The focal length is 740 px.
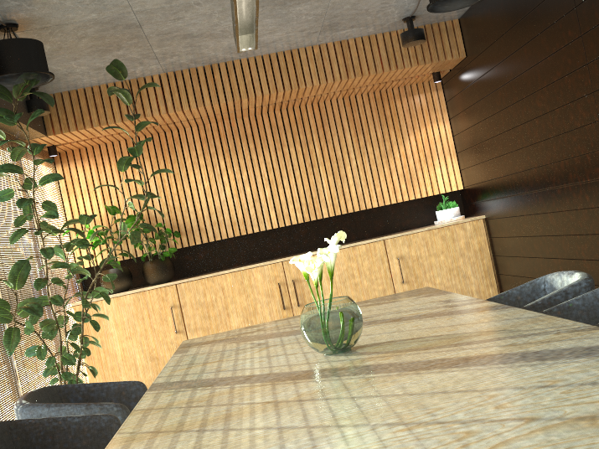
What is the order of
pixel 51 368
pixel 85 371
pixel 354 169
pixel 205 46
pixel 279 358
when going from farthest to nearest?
1. pixel 354 169
2. pixel 85 371
3. pixel 205 46
4. pixel 51 368
5. pixel 279 358

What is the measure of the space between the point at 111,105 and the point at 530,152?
441cm

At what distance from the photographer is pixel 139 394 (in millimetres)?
4523

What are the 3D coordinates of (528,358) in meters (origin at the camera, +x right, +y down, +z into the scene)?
(0.77, 0.45, 2.46)

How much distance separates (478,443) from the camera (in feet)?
5.63

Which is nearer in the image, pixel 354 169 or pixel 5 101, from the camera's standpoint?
pixel 5 101

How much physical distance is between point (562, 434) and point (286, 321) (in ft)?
11.7

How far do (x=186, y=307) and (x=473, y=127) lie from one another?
3889mm

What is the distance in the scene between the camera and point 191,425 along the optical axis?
2.56 metres

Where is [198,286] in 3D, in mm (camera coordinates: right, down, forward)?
(-1156, 704, 8534)

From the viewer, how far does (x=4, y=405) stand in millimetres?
5818

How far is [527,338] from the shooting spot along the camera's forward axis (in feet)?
9.14

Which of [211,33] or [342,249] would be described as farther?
[342,249]

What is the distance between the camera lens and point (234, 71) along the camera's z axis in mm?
8321

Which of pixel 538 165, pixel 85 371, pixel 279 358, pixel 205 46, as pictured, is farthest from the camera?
pixel 85 371

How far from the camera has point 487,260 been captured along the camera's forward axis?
875 cm

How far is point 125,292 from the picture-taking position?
333 inches

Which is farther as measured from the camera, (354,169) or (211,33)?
(354,169)

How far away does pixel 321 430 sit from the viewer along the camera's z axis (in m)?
2.14

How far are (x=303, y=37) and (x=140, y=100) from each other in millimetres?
1871

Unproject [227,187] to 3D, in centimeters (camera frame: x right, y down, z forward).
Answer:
(-88, -46, 919)

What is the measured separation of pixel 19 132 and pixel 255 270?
290 centimetres

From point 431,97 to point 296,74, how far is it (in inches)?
82.3
